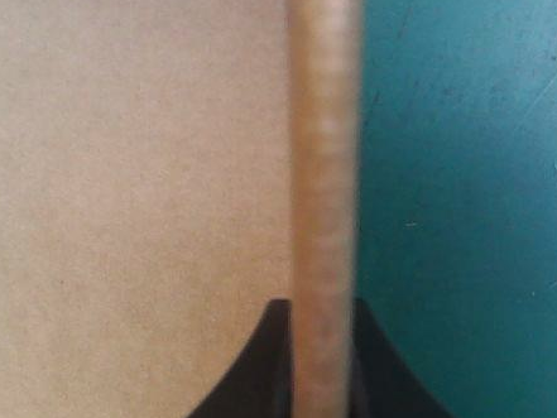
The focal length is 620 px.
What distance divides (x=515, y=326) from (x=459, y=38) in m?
0.143

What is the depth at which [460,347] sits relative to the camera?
11.71 inches

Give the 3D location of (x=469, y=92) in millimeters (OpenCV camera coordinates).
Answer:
(95, -58, 304)

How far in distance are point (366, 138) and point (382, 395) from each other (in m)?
0.253

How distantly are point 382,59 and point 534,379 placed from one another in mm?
174

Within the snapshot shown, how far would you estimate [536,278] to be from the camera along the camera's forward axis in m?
0.283

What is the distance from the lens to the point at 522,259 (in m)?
0.287

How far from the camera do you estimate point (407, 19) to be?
12.67 inches

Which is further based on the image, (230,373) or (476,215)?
(476,215)

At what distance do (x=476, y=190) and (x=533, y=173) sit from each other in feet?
0.089

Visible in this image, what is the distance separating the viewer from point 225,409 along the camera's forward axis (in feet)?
0.269

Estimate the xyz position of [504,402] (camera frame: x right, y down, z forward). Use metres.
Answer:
(0.103, 0.088, 0.286)

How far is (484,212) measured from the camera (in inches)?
11.66

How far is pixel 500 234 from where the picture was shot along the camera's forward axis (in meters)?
0.292

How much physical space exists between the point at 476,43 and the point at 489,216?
87 mm

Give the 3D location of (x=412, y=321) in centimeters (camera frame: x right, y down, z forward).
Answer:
(6.6, 5.6, 30.9)

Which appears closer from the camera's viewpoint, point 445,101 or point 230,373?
point 230,373

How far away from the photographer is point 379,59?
32.7cm

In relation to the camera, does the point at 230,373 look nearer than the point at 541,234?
Yes

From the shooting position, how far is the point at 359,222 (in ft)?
1.069
